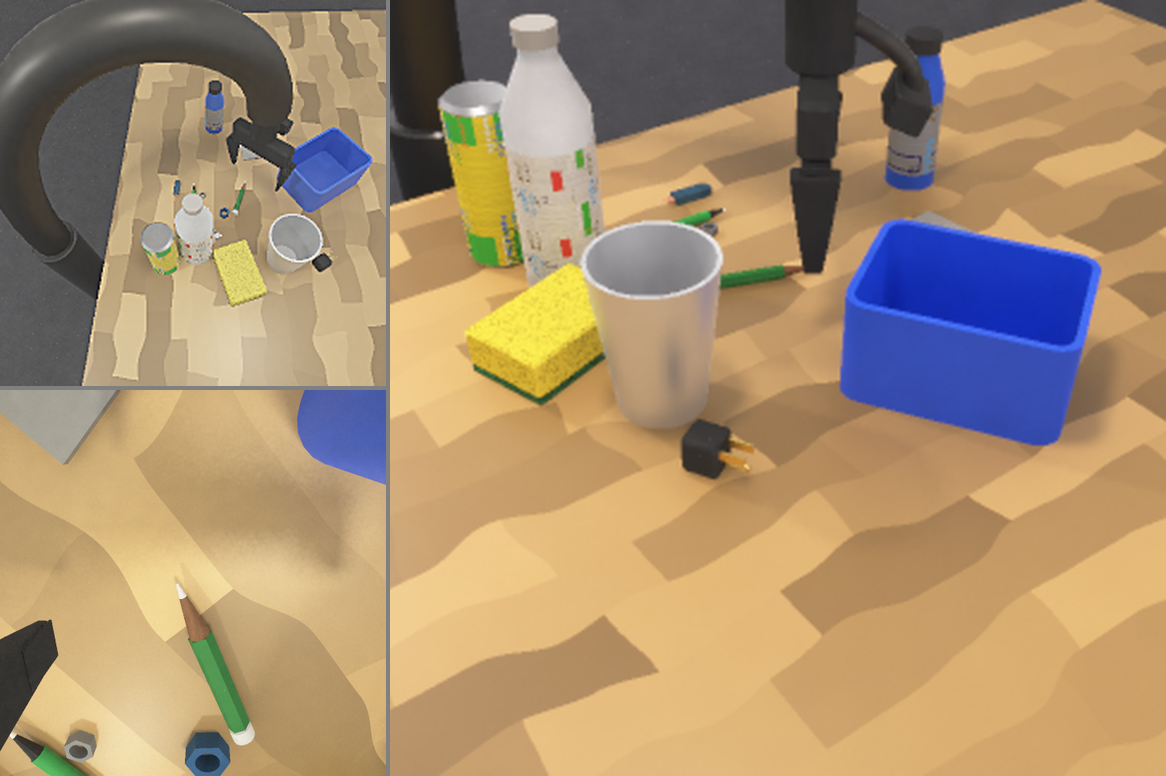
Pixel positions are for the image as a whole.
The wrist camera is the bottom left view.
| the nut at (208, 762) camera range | 17.9 cm. |
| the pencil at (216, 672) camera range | 15.1 cm. |
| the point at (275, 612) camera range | 15.1 cm. |
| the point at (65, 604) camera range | 15.3 cm. |
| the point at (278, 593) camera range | 14.8 cm. |
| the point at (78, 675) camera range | 16.7 cm. |
